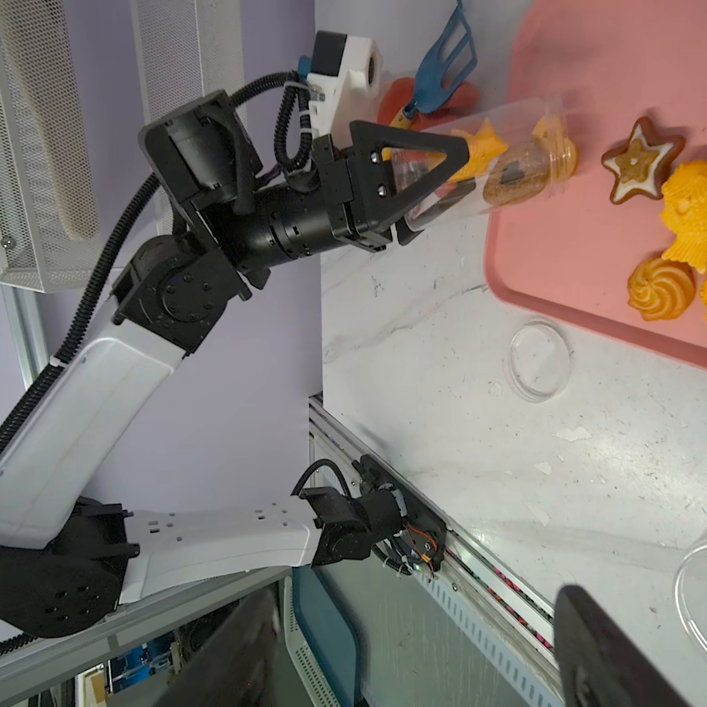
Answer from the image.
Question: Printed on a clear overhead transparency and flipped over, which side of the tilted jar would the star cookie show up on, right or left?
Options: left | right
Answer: left

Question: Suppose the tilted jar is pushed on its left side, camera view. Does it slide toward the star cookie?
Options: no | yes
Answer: yes

